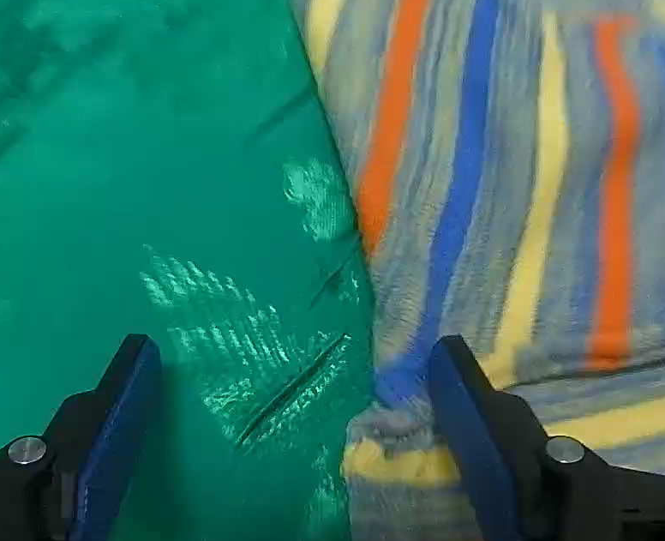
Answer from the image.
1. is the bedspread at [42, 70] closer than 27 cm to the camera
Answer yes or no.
Yes
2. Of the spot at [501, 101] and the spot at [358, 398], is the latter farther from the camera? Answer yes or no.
No
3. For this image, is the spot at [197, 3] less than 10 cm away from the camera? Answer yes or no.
No
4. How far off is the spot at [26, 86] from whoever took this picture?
16.2 cm
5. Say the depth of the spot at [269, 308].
12.9 cm
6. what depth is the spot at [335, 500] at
11.3 cm
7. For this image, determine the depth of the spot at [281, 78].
15.5 cm
